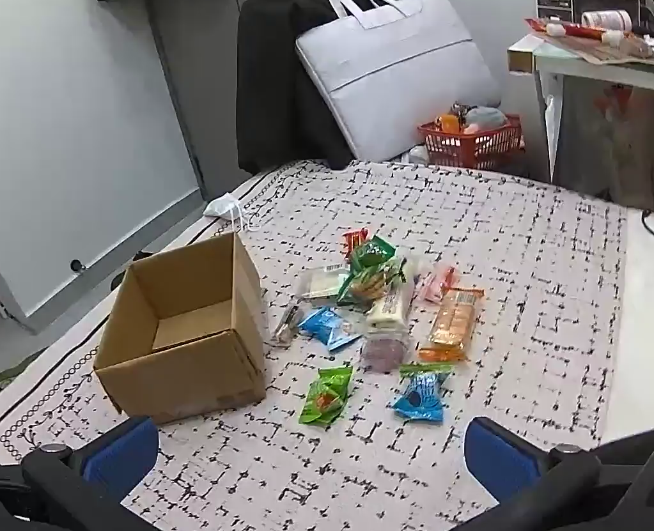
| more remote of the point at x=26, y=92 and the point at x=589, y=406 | The point at x=26, y=92 |
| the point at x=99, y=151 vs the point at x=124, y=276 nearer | The point at x=124, y=276 |
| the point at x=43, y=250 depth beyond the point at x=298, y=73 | 59.9 cm |
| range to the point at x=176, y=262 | 57.9 cm |
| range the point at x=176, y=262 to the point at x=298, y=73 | 44.5 cm |
